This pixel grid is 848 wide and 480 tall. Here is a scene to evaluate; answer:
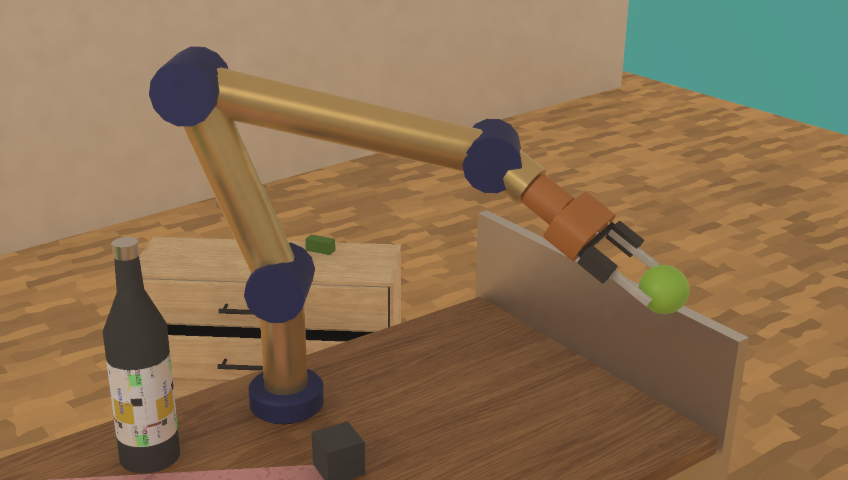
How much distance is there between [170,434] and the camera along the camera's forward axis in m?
1.300

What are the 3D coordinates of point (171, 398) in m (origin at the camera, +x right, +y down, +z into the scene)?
(-0.315, 0.198, 1.290)

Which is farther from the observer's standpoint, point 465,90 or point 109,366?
point 465,90

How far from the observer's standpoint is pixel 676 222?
13.546 ft

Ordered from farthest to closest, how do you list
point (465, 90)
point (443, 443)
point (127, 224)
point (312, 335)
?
point (465, 90) > point (127, 224) > point (312, 335) > point (443, 443)

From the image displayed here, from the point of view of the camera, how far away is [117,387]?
4.113 ft

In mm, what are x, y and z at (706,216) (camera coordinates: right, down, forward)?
(1144, -95, 4189)

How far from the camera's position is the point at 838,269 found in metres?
3.739

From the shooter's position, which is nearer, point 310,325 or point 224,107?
point 224,107

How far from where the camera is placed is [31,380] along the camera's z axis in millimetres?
3000

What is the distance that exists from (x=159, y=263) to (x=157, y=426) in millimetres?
1130

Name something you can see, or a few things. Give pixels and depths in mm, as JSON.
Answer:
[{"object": "block", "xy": [338, 452], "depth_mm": 1266}]

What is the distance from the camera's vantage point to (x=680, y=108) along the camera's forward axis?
18.340 ft

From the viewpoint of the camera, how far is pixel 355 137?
1.315m

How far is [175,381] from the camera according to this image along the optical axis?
2400 millimetres

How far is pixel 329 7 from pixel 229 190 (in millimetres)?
3283

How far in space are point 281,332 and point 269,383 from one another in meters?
0.085

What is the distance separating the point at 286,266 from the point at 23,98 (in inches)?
106.26
